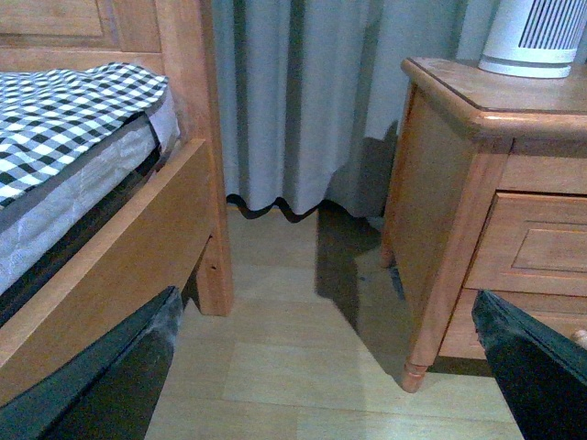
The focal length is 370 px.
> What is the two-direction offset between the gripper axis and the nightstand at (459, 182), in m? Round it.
Go 0.19 meters right and 0.10 meters down.
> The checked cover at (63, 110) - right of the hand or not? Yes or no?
No.
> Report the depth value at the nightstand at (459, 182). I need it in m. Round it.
Close to 0.43 meters.
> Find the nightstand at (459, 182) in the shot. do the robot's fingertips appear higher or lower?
The robot's fingertips are lower in the shot.
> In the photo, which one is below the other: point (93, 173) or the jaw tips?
In the photo, the jaw tips are below point (93, 173).
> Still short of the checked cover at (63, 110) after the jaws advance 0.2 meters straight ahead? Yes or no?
Yes.
